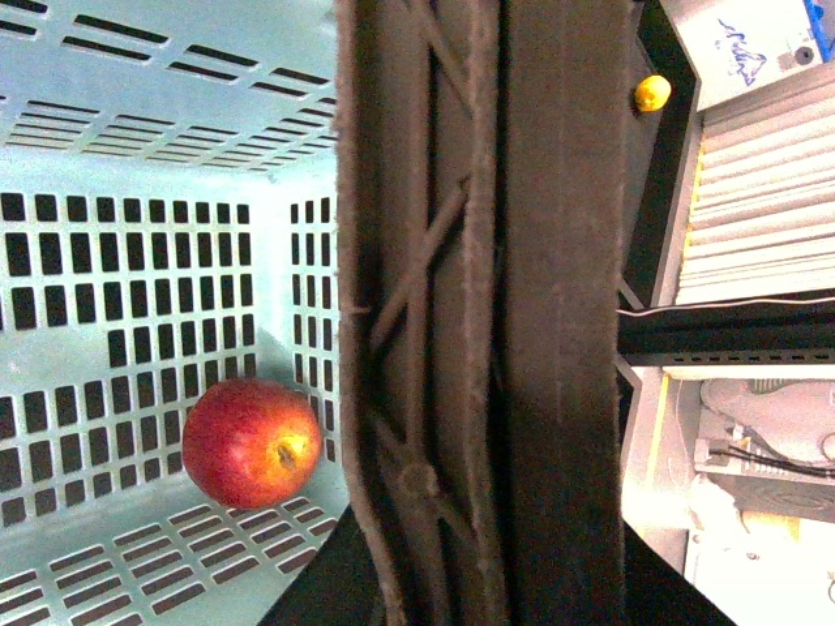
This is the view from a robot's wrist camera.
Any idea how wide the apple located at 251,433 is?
3.0 inches.
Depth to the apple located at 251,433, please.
11.0 inches.
